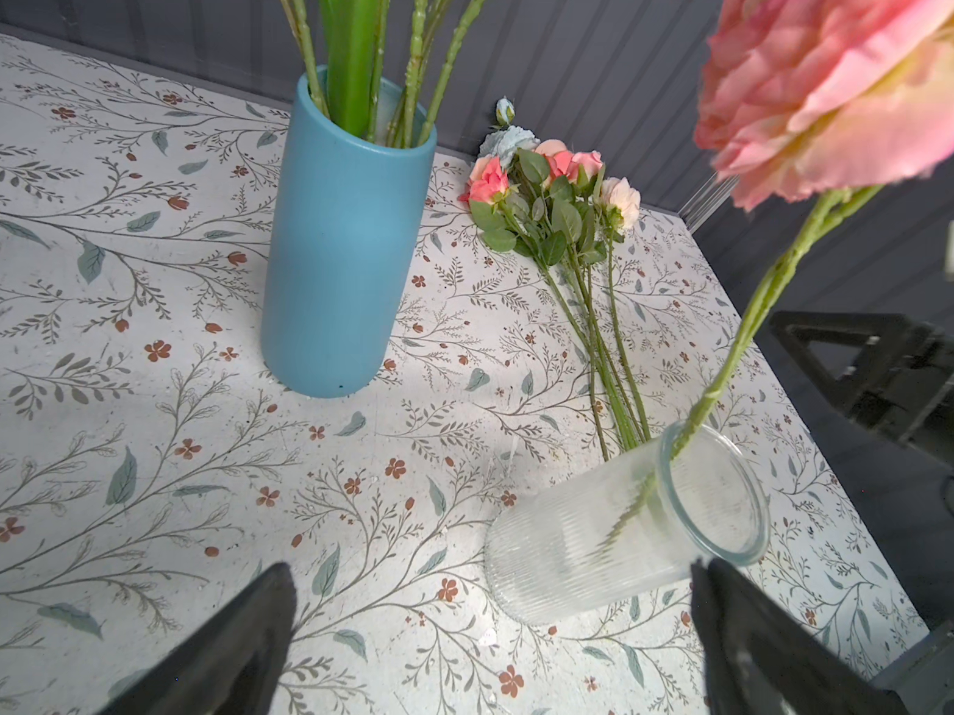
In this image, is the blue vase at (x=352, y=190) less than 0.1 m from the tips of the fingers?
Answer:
no
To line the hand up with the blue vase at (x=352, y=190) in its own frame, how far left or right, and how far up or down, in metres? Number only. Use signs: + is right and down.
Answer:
(-0.070, -0.062)
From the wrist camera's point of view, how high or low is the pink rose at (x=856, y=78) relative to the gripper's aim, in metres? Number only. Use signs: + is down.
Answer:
-0.097
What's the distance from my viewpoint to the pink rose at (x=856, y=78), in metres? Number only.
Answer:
0.086
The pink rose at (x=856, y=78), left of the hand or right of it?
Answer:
right
